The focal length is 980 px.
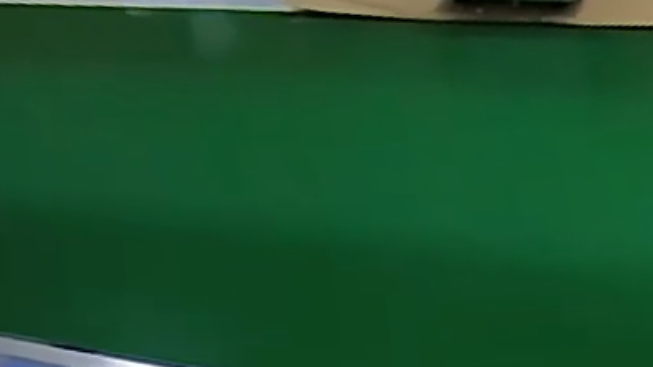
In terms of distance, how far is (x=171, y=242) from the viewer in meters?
1.242

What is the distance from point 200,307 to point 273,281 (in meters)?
0.098

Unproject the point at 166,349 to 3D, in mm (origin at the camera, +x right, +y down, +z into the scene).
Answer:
(-203, 213, 1279)

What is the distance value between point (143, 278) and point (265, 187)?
204 mm

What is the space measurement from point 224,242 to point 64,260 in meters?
0.204

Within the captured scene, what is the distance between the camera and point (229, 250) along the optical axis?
1.239 meters

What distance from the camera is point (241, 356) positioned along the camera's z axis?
4.213 ft

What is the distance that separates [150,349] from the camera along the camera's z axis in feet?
4.194

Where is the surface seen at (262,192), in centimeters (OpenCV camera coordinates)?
(-7.6, 1.0, 117.7)

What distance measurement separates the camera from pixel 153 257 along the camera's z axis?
1.253 meters

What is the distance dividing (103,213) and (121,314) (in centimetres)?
12.9

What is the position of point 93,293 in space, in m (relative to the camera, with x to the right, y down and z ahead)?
(-0.293, 0.138, 1.267)

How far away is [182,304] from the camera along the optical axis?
126.0 cm

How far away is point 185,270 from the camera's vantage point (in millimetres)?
1254

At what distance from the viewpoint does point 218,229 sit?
1233 millimetres

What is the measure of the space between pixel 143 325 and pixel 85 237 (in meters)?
0.133

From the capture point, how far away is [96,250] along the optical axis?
4.129 feet

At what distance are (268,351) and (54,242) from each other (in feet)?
0.993
